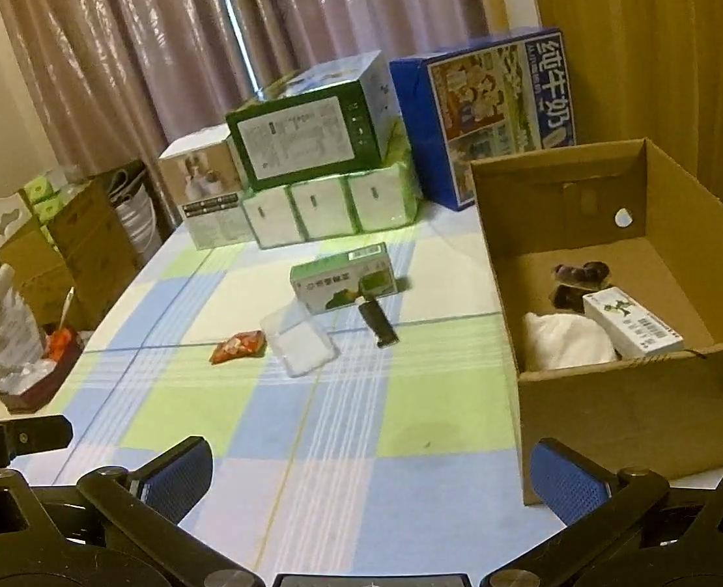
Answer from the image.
From the viewpoint of this photo, the white cloth located at [565, 341] is 37.4 cm away.
The spot at pixel [197, 461] and the open cardboard box located at [660, 389] are 24.8 cm apart.
Comparing the small green box located at [344, 278] and the open cardboard box located at [660, 389], the more distant object is the small green box.
The red snack packet located at [240, 347] appears at a camera distance of 56.1 cm.
Of the dark scrunchie located at [580, 273] and the white ointment carton located at [632, 324], the shallower in depth is the white ointment carton.
